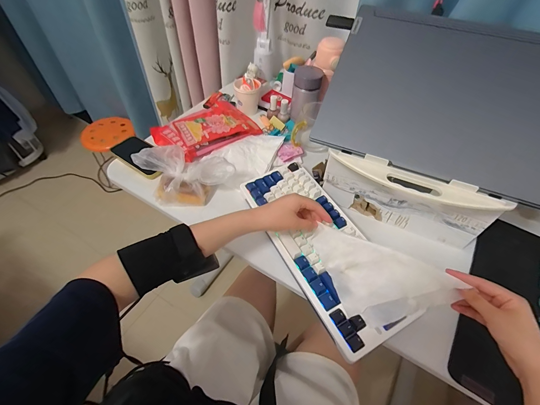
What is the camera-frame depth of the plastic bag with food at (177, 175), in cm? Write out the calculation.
Edges: (131, 155), (228, 179)
Real span across the line of sight ≈ 19.9 cm
Apparent span = sqrt((228 - 131)^2 + (179 - 155)^2) = 100 px
Focal length ≈ 270 px
Distance from the camera = focal length * real span / apparent span = 270 * 19.9 / 100 = 53.7 cm
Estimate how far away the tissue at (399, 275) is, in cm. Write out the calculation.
Edges: (310, 237), (459, 300)
Real span across the line of sight ≈ 23.8 cm
Apparent span = sqrt((459 - 310)^2 + (300 - 237)^2) = 162 px
Distance from the camera = focal length * real span / apparent span = 270 * 23.8 / 162 = 39.7 cm
